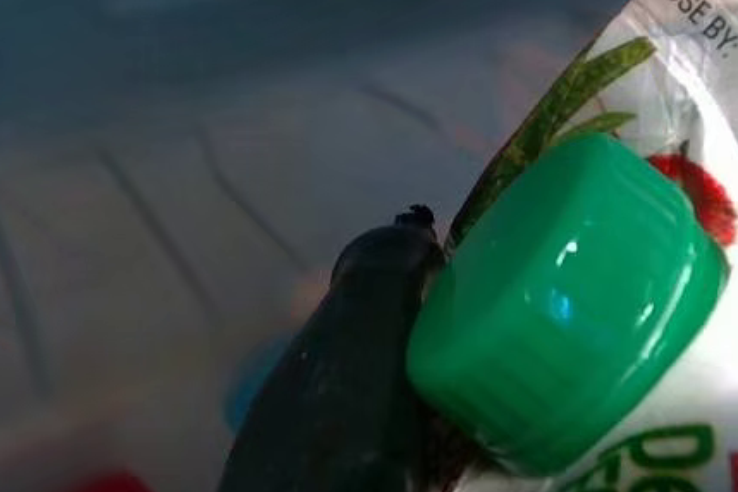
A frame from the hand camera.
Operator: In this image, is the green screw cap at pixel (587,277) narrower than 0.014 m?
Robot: Nope
